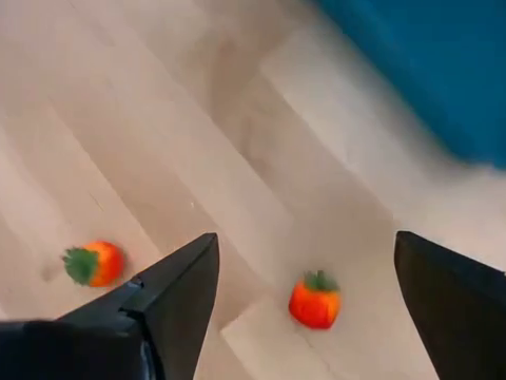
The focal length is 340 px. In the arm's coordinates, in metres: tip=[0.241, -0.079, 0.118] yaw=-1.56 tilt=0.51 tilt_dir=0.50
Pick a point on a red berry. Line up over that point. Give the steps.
Red berry: pixel (315, 300)
Spot straight below the gripper: (338, 235)
Offset right in the image ~ -0.010 m
Offset up in the image ~ -0.035 m
Image right, in the arm's axes = (cos(yaw), sin(yaw)) = (cos(-1.56), sin(-1.56)) = (0.011, -1.000)
Image up, in the arm's axes = (-sin(yaw), cos(yaw)) = (1.000, 0.011)
Move = offset right * image right + offset up * image up = -0.010 * (0.011, -1.000) + (-0.035) * (1.000, 0.011) = (-0.035, 0.010) m
New position = tip + move = (0.241, -0.079) + (-0.035, 0.010) = (0.206, -0.069) m
Distance to move = sqrt((-0.035)**2 + 0.010**2) = 0.036 m
Lined up to begin with (within 0.02 m)? 0.036 >= 0.02, so no
